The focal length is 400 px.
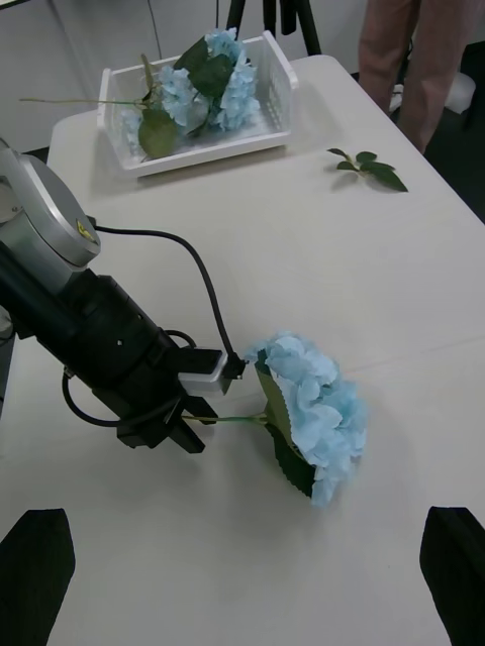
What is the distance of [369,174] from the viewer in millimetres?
698

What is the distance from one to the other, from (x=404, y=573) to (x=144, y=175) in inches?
28.93

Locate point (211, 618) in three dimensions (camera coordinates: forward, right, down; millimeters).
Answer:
(360, -24, 270)

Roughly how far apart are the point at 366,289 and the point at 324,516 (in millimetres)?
303

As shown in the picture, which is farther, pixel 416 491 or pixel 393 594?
pixel 416 491

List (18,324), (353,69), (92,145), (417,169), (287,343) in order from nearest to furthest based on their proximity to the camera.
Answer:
(18,324) → (287,343) → (417,169) → (92,145) → (353,69)

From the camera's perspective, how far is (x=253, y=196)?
0.709 meters

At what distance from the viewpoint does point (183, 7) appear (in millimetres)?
1913

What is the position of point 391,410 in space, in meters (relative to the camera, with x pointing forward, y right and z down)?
(0.448, 0.174, 0.097)

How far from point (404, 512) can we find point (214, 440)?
0.687 ft

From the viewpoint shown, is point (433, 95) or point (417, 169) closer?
point (417, 169)

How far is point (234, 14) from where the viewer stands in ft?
3.619

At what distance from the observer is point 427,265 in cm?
56.1

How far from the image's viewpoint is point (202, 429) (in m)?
0.468

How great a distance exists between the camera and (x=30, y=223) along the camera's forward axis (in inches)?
11.88

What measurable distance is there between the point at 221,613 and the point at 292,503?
0.386 feet

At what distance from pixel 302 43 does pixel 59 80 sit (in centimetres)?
131.8

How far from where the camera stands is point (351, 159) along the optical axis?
72.1 centimetres

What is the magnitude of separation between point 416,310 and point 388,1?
1357 millimetres

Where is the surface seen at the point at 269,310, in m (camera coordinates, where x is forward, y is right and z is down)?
(0.554, 0.044, -0.020)

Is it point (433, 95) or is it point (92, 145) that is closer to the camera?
point (92, 145)

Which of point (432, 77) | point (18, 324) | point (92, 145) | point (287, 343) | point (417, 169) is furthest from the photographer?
point (432, 77)

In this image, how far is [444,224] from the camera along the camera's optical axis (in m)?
0.603
